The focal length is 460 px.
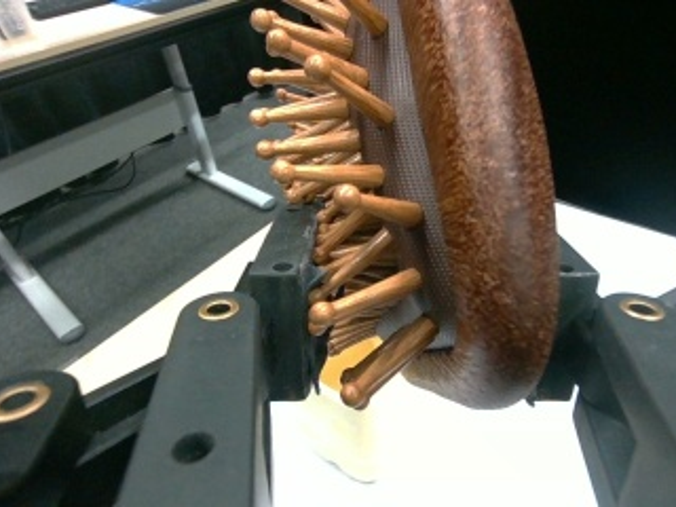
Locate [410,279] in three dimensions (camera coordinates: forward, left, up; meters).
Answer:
(0.087, -0.014, -0.005)

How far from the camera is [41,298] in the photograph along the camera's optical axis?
4.746 ft

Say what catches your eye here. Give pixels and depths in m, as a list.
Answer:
- brush [484,191]: 0.066 m

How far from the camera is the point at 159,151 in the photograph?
2216mm

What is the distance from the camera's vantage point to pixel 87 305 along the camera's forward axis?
146.6 centimetres

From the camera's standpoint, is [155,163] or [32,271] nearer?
[32,271]

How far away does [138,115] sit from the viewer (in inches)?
64.88

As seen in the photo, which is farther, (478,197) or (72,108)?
(72,108)

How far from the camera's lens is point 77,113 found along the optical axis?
1.829m

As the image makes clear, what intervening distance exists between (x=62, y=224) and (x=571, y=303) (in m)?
2.055

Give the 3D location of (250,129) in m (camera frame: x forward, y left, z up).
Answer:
(2.276, 0.423, 0.603)

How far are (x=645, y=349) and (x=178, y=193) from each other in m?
1.987

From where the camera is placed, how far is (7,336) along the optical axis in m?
1.403

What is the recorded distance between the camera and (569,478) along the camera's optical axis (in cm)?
31.5

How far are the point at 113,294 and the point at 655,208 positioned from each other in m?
1.465

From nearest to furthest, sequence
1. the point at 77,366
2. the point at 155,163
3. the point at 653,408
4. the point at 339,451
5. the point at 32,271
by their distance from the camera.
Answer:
the point at 653,408 → the point at 339,451 → the point at 77,366 → the point at 32,271 → the point at 155,163

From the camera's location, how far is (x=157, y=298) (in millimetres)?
1459

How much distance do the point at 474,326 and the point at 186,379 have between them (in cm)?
4.3
